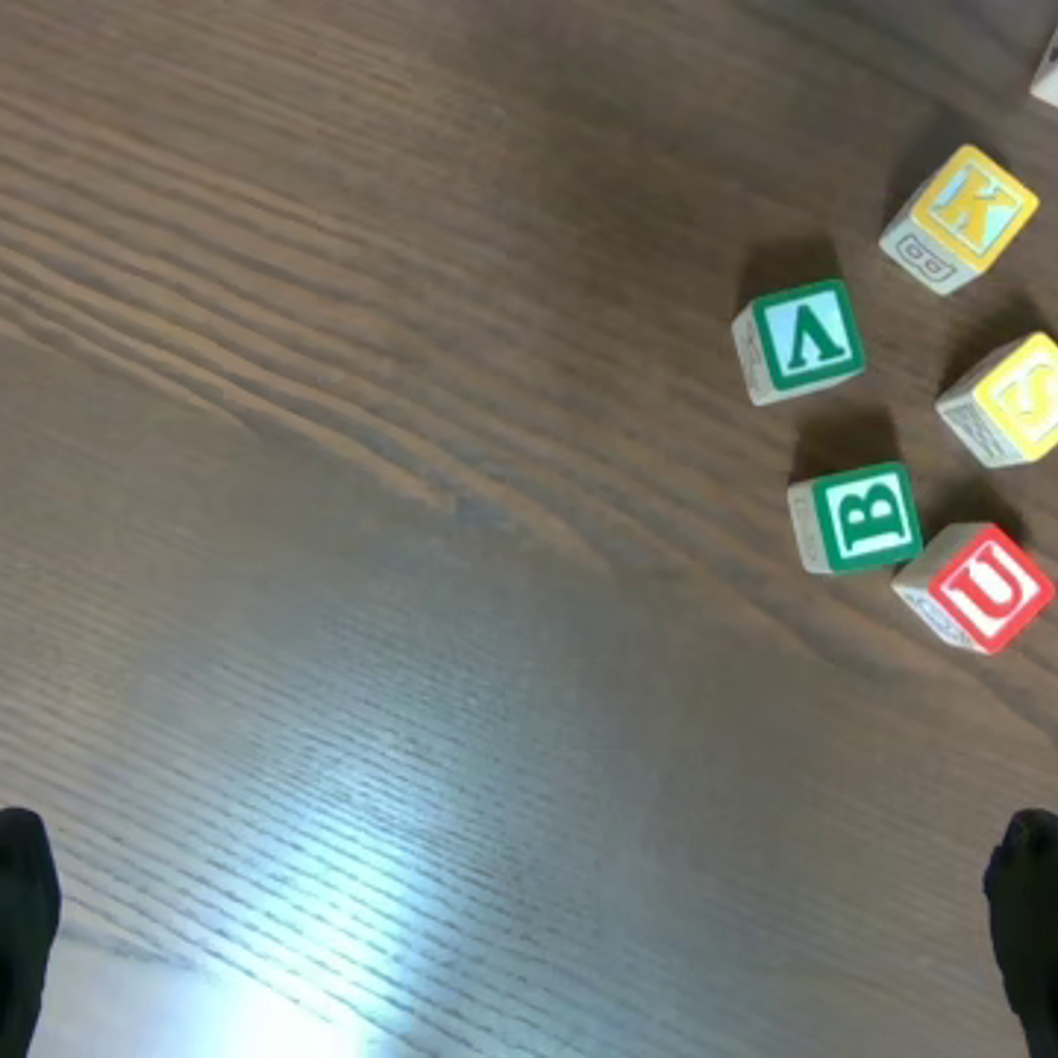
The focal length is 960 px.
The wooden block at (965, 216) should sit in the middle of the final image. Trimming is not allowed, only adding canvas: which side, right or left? right
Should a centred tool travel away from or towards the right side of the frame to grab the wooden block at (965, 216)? towards
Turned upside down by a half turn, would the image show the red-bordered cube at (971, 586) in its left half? yes
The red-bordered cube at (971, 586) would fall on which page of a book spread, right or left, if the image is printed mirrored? left
